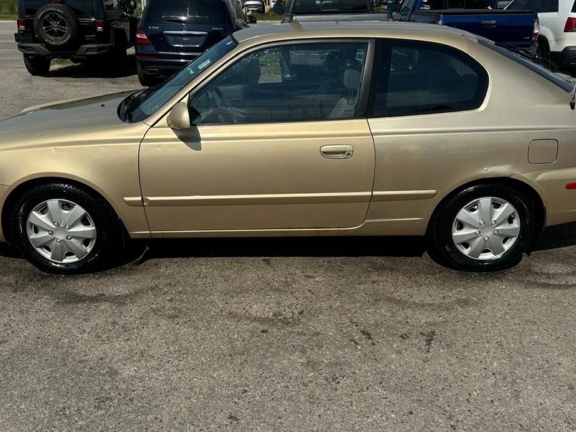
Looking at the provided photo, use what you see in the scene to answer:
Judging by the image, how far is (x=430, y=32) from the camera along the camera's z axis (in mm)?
3903

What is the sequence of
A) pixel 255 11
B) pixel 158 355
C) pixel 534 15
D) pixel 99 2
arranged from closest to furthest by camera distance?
pixel 158 355 < pixel 534 15 < pixel 99 2 < pixel 255 11

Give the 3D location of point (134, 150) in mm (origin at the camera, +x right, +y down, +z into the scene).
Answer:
(-950, -408, 3712)

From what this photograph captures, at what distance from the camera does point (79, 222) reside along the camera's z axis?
390 centimetres

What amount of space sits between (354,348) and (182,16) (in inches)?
333

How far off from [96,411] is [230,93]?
2018 mm

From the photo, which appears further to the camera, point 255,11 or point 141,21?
point 255,11

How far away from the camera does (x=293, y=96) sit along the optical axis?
380 centimetres

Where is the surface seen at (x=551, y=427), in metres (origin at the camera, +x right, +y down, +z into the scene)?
(1.16, 0.93, 2.67)

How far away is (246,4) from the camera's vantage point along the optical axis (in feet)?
133

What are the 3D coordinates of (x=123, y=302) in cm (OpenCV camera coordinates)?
(-101, 53, 372)

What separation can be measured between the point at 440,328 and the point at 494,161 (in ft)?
3.68

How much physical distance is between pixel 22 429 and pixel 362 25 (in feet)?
10.2

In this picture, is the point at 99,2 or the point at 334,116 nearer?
the point at 334,116

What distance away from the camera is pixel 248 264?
421 centimetres

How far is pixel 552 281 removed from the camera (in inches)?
156

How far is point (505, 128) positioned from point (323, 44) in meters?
1.27

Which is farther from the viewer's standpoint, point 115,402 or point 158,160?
point 158,160

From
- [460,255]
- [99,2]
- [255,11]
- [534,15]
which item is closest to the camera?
[460,255]

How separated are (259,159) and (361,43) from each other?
3.26 ft

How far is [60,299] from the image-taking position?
12.3 feet

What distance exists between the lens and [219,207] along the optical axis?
3824mm

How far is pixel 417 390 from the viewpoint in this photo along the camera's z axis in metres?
2.91
